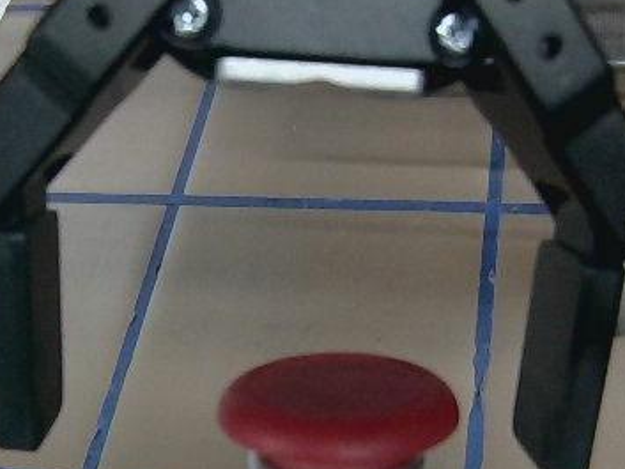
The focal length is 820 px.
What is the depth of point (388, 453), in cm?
12.6
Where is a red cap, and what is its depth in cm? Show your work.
Position in the image: (331, 420)
Edges: (220, 421), (457, 421)
Apparent span = 457 - 220 = 237 px
Real span: about 3.9 cm
Depth = focal length * real span / apparent span = 820 * 3.9 / 237 = 13.5 cm
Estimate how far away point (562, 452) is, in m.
0.15
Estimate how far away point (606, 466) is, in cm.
47.0
